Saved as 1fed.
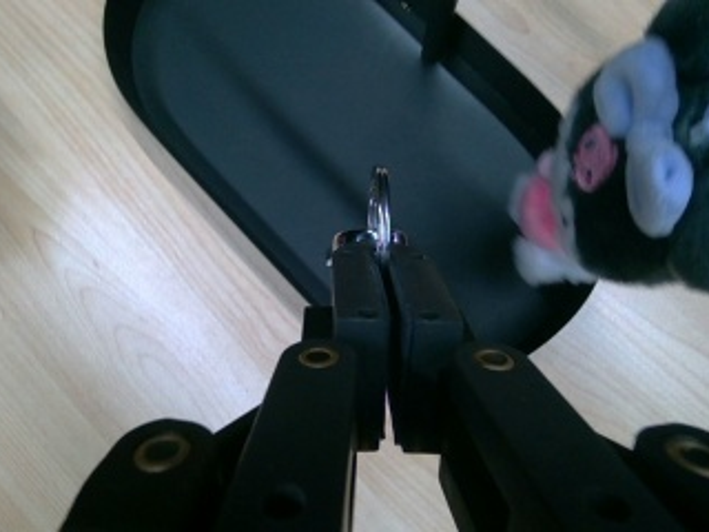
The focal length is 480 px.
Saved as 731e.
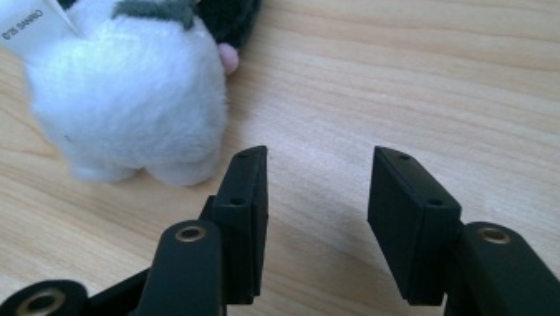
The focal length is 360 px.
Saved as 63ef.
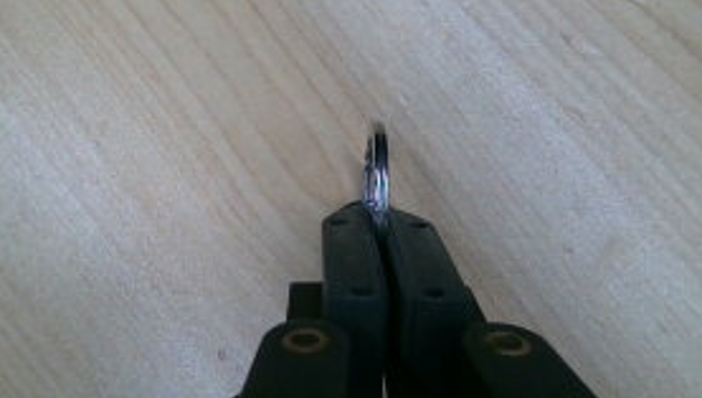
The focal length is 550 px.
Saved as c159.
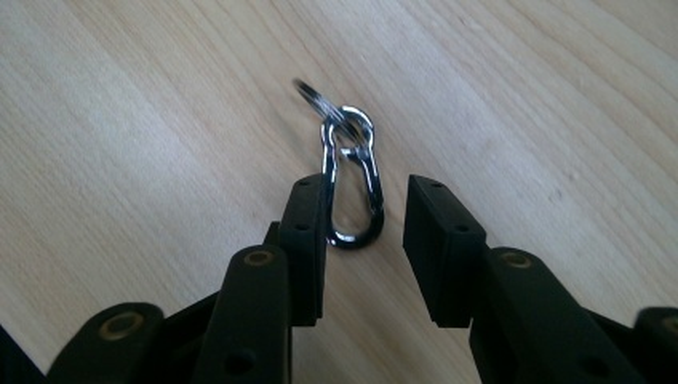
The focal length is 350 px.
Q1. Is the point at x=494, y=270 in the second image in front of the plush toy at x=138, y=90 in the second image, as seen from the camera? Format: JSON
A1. {"answer": true}

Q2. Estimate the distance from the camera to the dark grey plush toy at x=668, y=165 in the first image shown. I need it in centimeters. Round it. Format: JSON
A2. {"answer_cm": 12}

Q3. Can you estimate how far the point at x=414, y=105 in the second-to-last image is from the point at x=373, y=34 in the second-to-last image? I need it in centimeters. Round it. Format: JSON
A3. {"answer_cm": 2}

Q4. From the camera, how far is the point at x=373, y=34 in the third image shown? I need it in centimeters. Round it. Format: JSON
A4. {"answer_cm": 12}

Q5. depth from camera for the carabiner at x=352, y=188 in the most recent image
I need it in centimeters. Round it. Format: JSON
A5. {"answer_cm": 12}

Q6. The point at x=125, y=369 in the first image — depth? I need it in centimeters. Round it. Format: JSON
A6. {"answer_cm": 26}

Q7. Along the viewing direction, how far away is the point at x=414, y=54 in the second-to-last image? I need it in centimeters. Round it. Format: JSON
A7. {"answer_cm": 12}

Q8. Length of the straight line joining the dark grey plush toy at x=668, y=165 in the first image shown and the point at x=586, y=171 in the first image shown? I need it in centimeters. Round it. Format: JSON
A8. {"answer_cm": 3}

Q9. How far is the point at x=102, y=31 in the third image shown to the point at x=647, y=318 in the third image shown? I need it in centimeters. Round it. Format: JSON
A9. {"answer_cm": 13}

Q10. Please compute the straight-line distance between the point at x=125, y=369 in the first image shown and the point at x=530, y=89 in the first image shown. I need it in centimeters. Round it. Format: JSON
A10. {"answer_cm": 26}

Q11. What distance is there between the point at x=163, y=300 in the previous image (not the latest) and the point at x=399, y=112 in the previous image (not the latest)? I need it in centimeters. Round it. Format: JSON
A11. {"answer_cm": 7}

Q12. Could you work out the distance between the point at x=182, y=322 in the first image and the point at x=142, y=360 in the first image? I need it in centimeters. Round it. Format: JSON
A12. {"answer_cm": 3}

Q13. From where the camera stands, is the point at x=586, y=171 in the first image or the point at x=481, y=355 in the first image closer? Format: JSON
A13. {"answer": "point at x=481, y=355 in the first image"}

